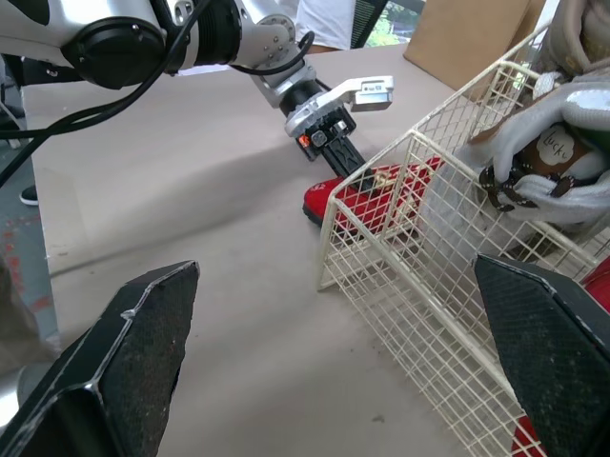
**Question:** Between the spot at pixel (455, 154) and the spot at pixel (122, 312), what's the distance (inches)?
**Answer:** 9.1 inches

**Question:** Between the spot at pixel (569, 238) and the spot at pixel (57, 227), what's the distance (inches)?
**Answer:** 15.7 inches

**Question:** Between the spot at pixel (335, 314) and the spot at pixel (349, 86), what's the distance (inches)?
**Answer:** 8.7 inches

**Question:** At what distance from the camera does the spot at pixel (349, 86) appear (inches)?
**Answer:** 14.3 inches

**Question:** What's the distance from my viewpoint to the spot at pixel (455, 154) (inches)?
**Answer:** 9.7 inches

**Question:** Estimate how far from the lens the spot at pixel (122, 312) is. Use inches.
**Answer:** 2.7 inches

